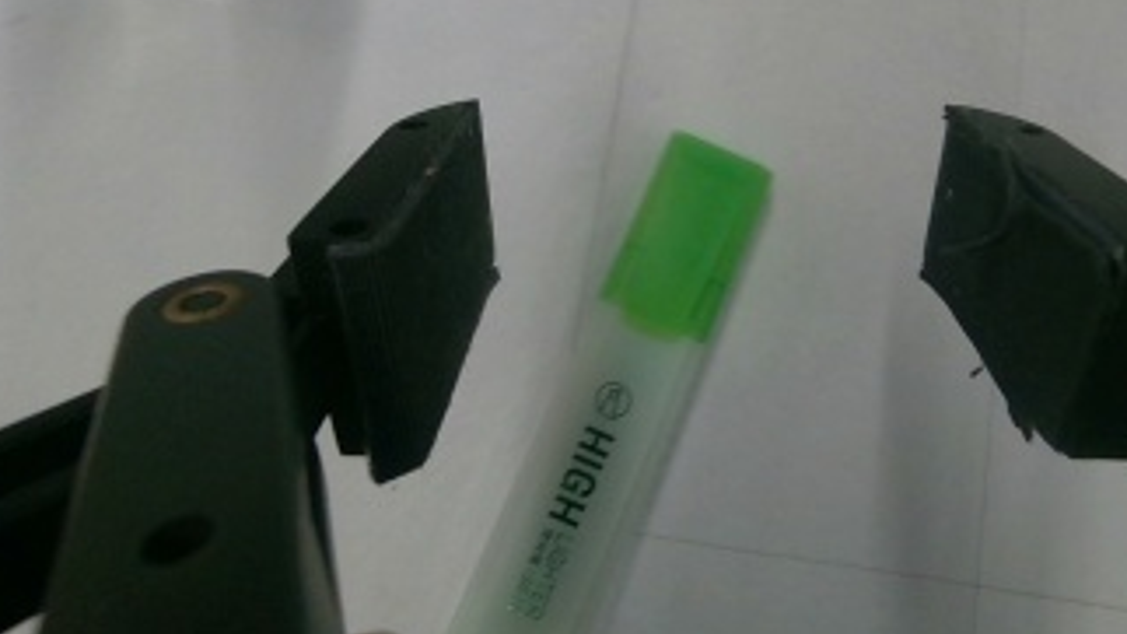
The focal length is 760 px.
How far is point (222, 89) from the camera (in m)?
0.171
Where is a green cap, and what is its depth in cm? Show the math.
Position in the image: (701, 211)
Edge pixels: (647, 331), (725, 151)
Span in the image = sqrt((725 - 647)**2 + (331 - 151)**2) = 196 px
Real span ~ 4.1 cm
Distance from the camera = focal length * real span / span in the image = 760 * 4.1 / 196 = 15.9 cm
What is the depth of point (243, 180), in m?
0.168
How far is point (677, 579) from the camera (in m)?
0.158
